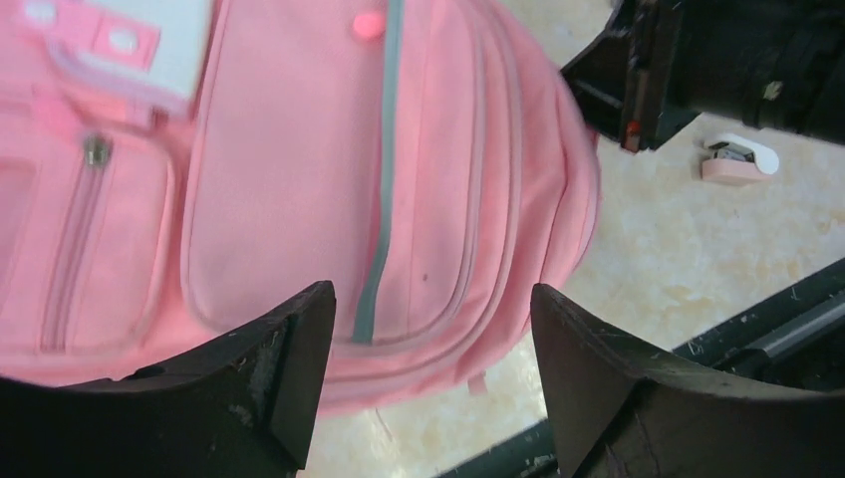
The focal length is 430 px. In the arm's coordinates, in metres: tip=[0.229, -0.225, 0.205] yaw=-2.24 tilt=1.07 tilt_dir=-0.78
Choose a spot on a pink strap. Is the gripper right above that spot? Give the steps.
Pink strap: pixel (92, 30)
Going straight down, the gripper lands at: (398, 303)
Gap right in the picture ~ -0.161 m
Gap up in the picture ~ 0.136 m
Picture right, in the arm's axes = (cos(yaw), sin(yaw)) = (cos(-2.24), sin(-2.24)) = (-0.620, -0.784)
Picture up, in the arm's axes = (-sin(yaw), cos(yaw)) = (0.784, -0.620)
Move = gap right * picture right + gap up * picture up = -0.161 * (-0.620, -0.784) + 0.136 * (0.784, -0.620) = (0.206, 0.042) m
New position = tip + move = (0.229, -0.225) + (0.206, 0.042) = (0.435, -0.183) m
Length of the move = sqrt(0.206**2 + 0.042**2) = 0.210 m
Lined up (within 0.02 m)? 0.210 >= 0.02, so no
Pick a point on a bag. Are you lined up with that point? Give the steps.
Bag: pixel (259, 146)
Going straight down, the gripper lands at: (398, 303)
Gap right in the picture ~ -0.077 m
Gap up in the picture ~ 0.083 m
Picture right, in the arm's axes = (cos(yaw), sin(yaw)) = (cos(-2.24), sin(-2.24)) = (-0.620, -0.784)
Picture up, in the arm's axes = (-sin(yaw), cos(yaw)) = (0.784, -0.620)
Move = gap right * picture right + gap up * picture up = -0.077 * (-0.620, -0.784) + 0.083 * (0.784, -0.620) = (0.113, 0.009) m
New position = tip + move = (0.229, -0.225) + (0.113, 0.009) = (0.342, -0.216) m
Length of the move = sqrt(0.113**2 + 0.009**2) = 0.113 m
Lined up (within 0.02 m)? 0.113 >= 0.02, so no
